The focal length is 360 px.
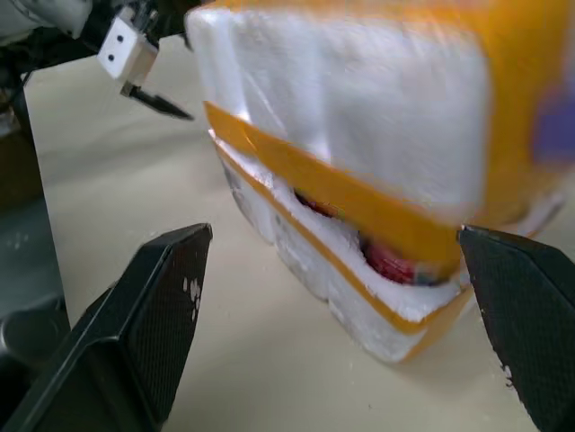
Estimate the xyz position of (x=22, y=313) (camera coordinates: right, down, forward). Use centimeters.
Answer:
(-33.1, 12.3, 44.1)

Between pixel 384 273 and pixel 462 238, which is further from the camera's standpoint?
pixel 384 273

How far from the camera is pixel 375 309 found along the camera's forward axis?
21.3 cm

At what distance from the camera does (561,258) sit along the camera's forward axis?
0.07m

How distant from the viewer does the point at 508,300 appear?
7.7 centimetres

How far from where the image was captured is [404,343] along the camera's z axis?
0.22 metres

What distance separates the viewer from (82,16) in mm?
307

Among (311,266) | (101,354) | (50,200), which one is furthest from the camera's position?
(50,200)

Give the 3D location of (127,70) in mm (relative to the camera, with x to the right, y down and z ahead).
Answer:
(-143, -132, 318)

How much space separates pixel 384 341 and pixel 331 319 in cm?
6.9

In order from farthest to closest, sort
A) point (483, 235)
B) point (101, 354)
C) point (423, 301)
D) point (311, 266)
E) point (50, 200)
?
point (50, 200), point (311, 266), point (423, 301), point (483, 235), point (101, 354)

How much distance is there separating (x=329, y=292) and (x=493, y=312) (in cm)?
19.9

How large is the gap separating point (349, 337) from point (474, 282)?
0.699 feet

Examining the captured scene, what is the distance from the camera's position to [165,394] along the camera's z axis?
0.07 metres

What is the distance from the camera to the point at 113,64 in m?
0.32

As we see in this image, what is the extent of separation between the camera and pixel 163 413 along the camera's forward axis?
0.07m

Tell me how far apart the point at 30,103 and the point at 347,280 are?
25.00 inches

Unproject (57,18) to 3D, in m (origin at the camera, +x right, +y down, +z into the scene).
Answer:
(-0.201, -0.175, 0.309)

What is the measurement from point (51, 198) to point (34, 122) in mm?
199

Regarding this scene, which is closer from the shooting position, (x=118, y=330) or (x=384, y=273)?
(x=118, y=330)

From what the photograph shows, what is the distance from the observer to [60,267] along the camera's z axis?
1.197 ft

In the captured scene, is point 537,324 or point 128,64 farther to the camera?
point 128,64

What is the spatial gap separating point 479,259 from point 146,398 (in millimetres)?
82
